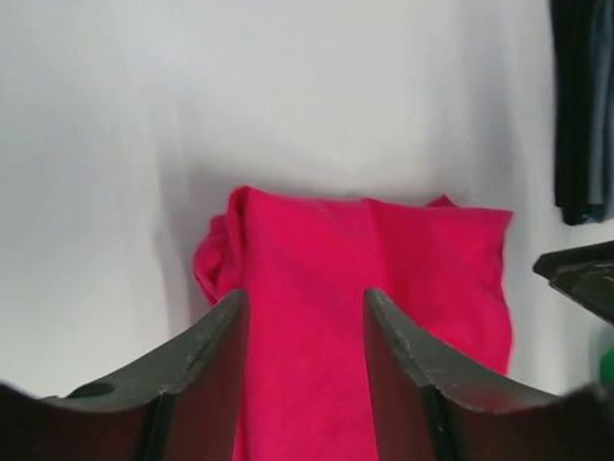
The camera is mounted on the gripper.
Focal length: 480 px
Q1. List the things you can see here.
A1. pink-red cloth, white surface, black gripper fingers, dark objects, something green

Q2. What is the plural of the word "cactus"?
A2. cacti or cactuses

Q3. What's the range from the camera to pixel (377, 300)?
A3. roughly 13.1 cm

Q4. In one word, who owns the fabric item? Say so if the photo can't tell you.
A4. Unknown

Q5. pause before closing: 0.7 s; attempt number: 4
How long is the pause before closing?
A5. The pause before closing is 0.7 s.

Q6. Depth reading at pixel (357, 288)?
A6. roughly 26.1 cm

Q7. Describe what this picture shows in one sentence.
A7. A gripper's two black fingers are over a crumpled pink-red cloth lying on a white surface, with dark objects at the right edge.

